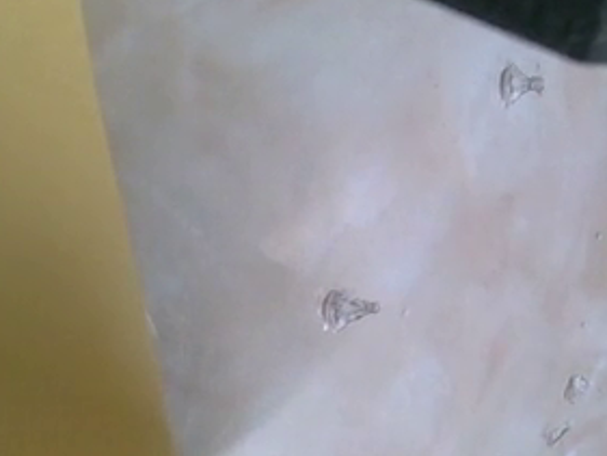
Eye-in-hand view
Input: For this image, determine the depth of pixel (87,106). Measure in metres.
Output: Around 0.086 metres.
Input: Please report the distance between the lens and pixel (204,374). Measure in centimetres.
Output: Estimated at 10.3 centimetres.
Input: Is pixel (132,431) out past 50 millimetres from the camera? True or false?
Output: True
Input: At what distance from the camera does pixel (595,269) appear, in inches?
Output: I'd say 7.0 inches.
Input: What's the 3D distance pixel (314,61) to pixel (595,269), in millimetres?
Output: approx 96 millimetres
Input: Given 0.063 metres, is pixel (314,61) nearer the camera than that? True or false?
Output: False
